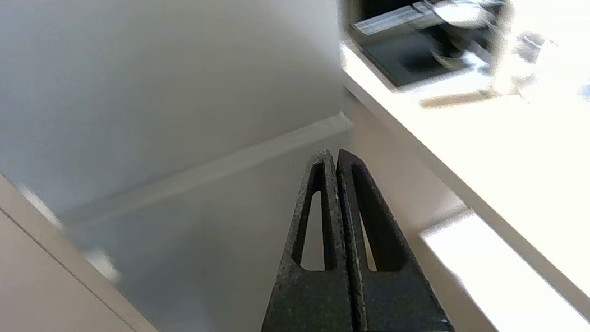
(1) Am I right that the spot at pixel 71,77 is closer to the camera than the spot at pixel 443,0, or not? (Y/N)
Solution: Y
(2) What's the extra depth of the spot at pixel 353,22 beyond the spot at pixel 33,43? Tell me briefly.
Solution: Around 39.2 centimeters, I think.
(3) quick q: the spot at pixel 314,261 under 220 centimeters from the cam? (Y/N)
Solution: Y
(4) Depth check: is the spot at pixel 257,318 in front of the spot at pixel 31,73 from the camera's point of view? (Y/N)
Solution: N
